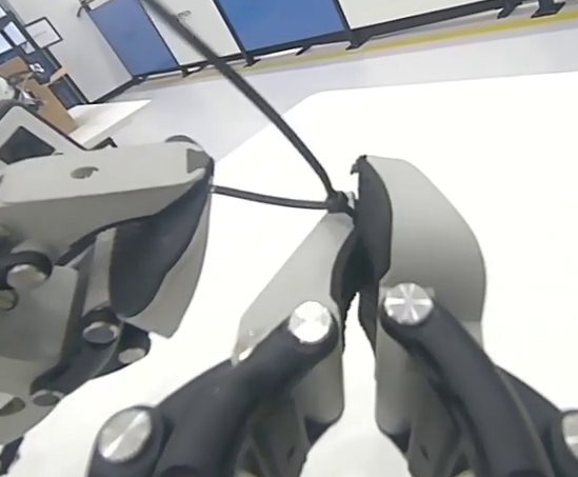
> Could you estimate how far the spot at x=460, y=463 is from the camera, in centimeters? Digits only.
7.0
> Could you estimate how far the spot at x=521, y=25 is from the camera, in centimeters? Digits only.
201.2
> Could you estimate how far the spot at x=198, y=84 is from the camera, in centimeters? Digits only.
380.6
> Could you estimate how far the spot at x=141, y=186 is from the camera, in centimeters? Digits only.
12.5
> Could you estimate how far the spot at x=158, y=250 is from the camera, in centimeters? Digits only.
12.9
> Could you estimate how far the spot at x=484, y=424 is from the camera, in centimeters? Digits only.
6.5
